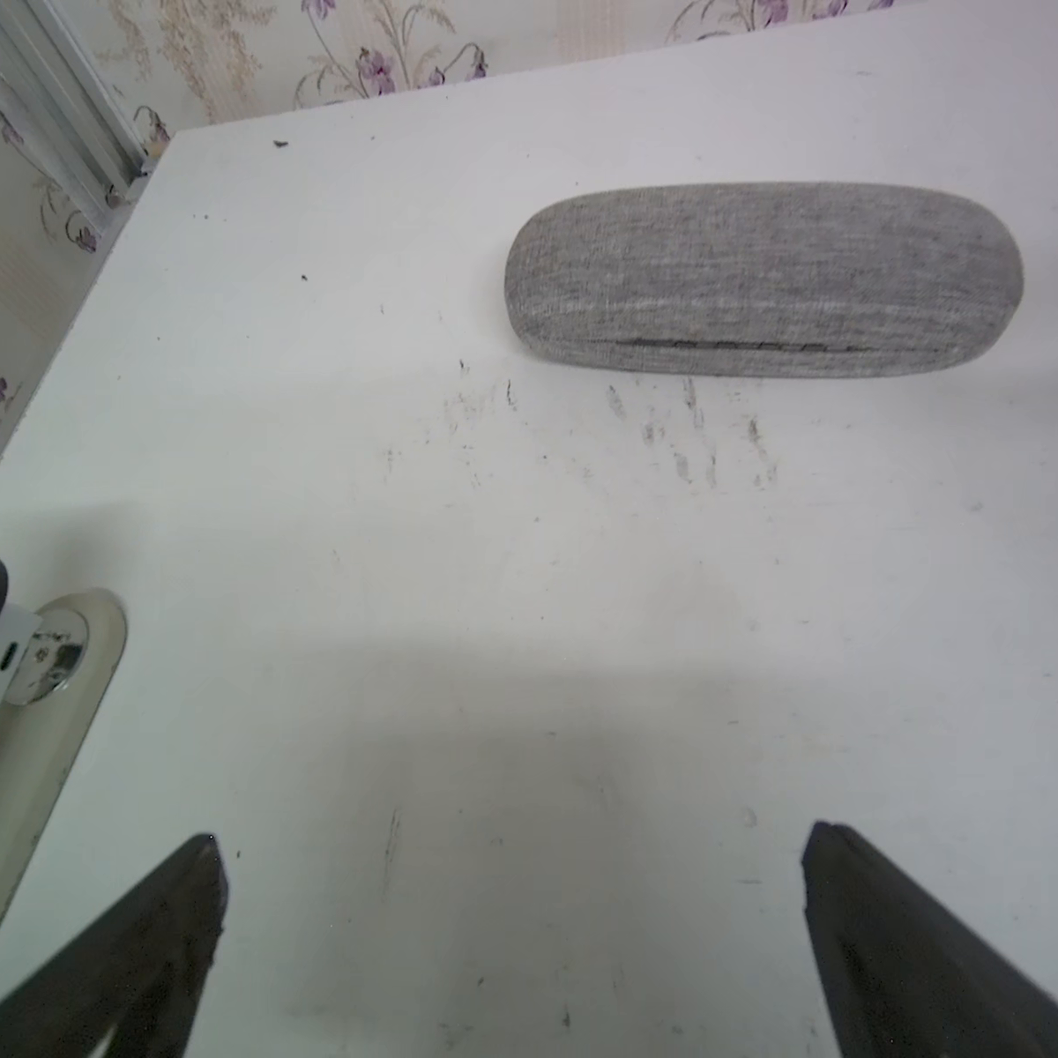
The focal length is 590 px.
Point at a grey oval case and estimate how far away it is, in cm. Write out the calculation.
Position in the image: (783, 280)
Edge pixels: (506, 275), (1022, 283)
Size in pixels = √((1022 - 506)² + (283 - 275)²) = 516 px
Physical size ≈ 15.5 cm
Depth = focal length × physical size / size in pixels = 590 × 15.5 / 516 = 17.7 cm
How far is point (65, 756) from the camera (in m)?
0.173
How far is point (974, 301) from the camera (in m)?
0.169
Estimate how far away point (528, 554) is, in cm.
18.6
